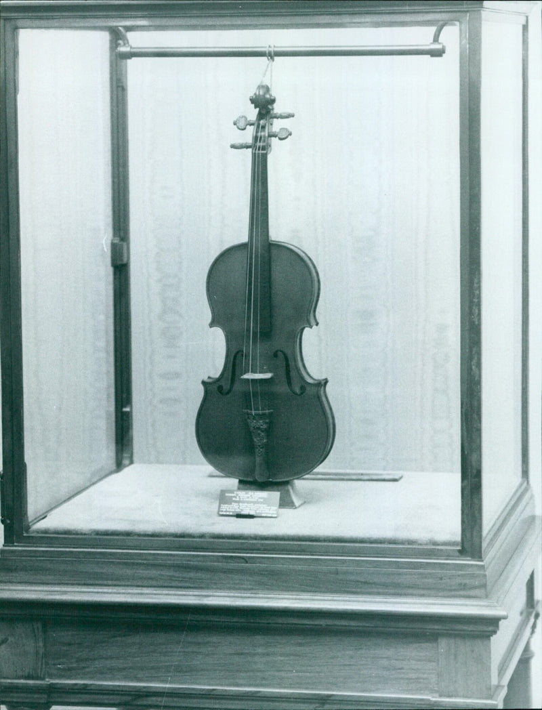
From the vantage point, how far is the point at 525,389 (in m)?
2.17

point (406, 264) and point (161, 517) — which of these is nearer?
point (161, 517)

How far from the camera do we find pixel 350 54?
194 centimetres

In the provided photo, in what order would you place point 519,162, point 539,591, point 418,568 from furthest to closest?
point 539,591 > point 519,162 > point 418,568

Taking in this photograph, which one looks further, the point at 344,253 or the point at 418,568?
the point at 344,253

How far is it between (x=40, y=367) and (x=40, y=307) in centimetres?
10

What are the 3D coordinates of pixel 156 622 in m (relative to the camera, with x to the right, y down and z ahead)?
(-0.18, 0.41, 1.76)

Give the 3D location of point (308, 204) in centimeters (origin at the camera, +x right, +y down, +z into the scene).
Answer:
(7, -30, 225)

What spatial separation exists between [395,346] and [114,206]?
25.5 inches

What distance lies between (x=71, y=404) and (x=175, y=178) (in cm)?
51

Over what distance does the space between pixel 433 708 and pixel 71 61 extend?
1.28 m

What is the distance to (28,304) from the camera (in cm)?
189

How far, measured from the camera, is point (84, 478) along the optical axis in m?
2.20

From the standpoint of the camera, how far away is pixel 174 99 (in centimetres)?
229

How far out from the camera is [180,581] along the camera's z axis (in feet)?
5.82

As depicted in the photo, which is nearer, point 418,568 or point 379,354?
point 418,568

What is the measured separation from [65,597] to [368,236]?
93 centimetres

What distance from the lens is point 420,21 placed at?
173 cm

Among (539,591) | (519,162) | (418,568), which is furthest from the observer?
(539,591)

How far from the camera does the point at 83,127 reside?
2.20m

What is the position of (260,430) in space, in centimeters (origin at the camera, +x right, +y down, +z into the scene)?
(-2, 13, 196)

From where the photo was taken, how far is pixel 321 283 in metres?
2.28

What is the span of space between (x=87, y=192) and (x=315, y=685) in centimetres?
105
